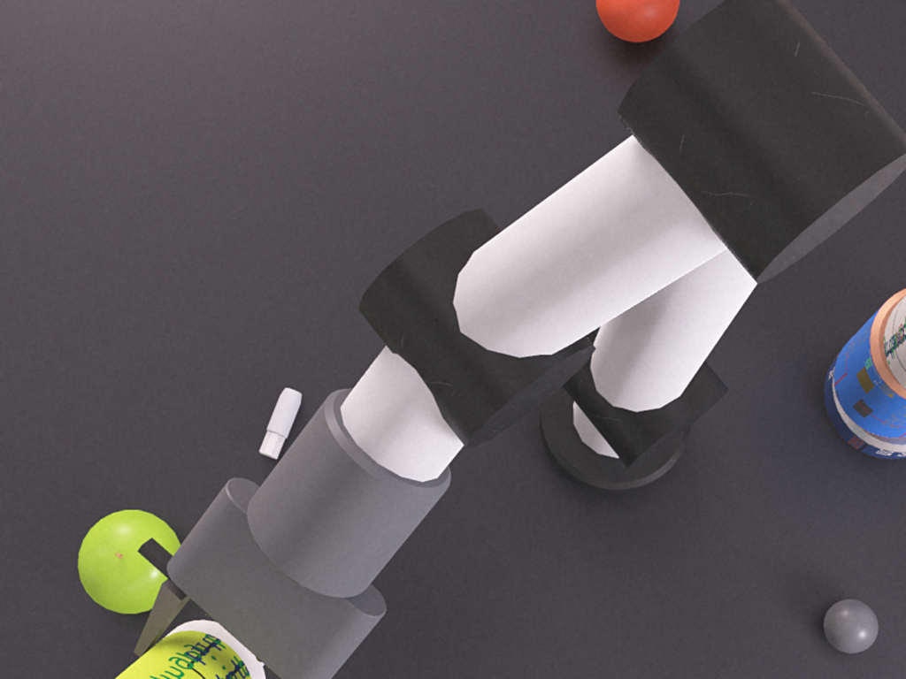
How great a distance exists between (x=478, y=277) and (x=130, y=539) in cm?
42.2

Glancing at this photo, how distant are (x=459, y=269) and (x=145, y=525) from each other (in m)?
0.407

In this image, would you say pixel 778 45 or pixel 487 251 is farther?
pixel 487 251

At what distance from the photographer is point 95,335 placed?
3.743ft

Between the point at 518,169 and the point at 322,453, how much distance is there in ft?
1.449

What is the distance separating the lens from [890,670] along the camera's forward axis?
3.560 feet

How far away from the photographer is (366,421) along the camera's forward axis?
0.765 m

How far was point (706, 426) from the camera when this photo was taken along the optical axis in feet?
3.684

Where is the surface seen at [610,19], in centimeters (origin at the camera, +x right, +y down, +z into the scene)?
(10.7, -21.8, 115.0)

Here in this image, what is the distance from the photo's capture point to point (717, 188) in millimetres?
593

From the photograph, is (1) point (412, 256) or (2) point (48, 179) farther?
(2) point (48, 179)

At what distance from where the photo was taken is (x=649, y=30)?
45.23 inches

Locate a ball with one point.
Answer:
(850, 626)

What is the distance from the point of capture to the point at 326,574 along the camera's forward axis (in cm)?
78.8

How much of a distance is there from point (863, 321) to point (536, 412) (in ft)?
0.751

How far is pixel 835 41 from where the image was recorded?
46.66 inches

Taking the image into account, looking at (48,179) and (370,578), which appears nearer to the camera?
(370,578)

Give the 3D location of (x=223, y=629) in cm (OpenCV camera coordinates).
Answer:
(-11.9, 15.1, 87.8)
